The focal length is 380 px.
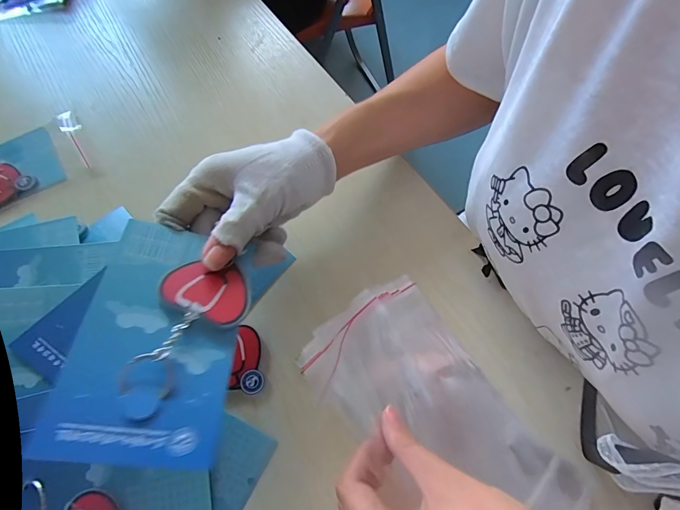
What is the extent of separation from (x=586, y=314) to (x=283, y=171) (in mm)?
200

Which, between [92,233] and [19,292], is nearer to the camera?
[19,292]

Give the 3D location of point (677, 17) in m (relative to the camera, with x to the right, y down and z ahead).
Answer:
(0.125, -0.089, 0.140)

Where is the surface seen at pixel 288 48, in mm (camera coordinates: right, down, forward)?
(-61, -245, 448)

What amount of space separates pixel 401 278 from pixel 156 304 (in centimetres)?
18.5

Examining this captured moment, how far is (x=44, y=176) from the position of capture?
1.205ft

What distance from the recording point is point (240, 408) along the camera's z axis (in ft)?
0.891

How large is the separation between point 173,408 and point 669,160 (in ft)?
0.822

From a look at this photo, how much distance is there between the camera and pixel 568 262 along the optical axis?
0.681 feet

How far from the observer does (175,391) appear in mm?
196

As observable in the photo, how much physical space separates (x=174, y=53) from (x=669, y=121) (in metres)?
0.484

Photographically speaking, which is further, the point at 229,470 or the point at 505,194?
the point at 229,470

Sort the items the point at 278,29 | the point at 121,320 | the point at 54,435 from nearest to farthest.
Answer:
1. the point at 54,435
2. the point at 121,320
3. the point at 278,29

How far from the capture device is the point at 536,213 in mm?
211

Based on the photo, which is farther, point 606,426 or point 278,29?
point 278,29

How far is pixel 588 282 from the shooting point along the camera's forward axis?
203 millimetres

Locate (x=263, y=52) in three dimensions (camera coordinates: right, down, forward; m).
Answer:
(-0.090, -0.238, 0.445)

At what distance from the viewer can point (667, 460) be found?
0.184 m

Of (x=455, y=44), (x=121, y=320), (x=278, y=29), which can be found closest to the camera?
(x=121, y=320)

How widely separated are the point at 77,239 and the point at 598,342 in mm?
383

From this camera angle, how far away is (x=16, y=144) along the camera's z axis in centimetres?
38.4

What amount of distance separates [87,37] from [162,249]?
41.8cm

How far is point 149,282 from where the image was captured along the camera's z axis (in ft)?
0.733
